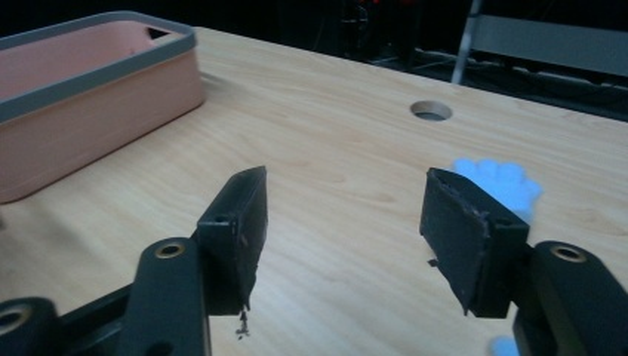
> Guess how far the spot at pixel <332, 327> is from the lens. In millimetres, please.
201 millimetres
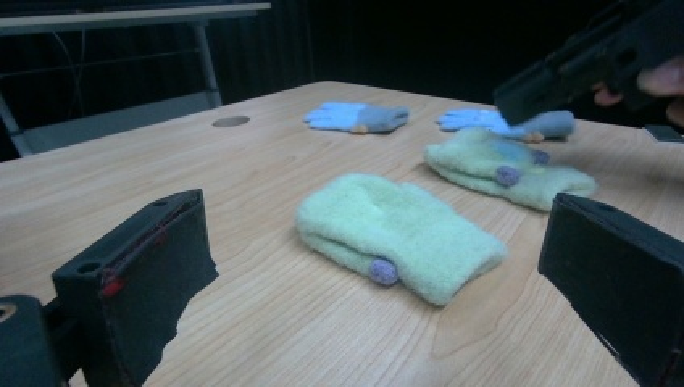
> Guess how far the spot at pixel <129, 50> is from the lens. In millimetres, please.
1456 millimetres
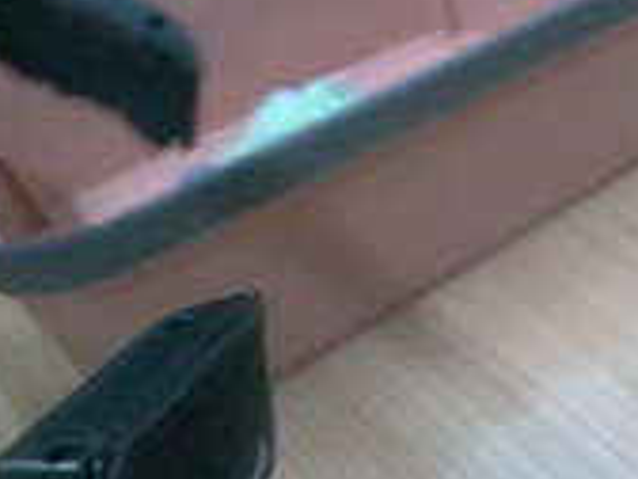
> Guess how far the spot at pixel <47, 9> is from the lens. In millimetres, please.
160 millimetres
